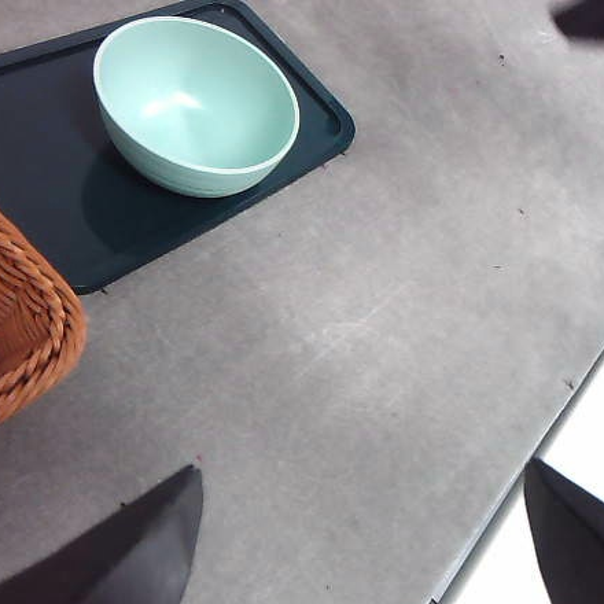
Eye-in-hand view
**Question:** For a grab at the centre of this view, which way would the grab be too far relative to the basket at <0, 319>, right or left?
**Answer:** right

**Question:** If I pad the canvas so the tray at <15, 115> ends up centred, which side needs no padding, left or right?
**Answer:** right

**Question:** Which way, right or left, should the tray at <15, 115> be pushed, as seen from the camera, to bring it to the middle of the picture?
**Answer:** right

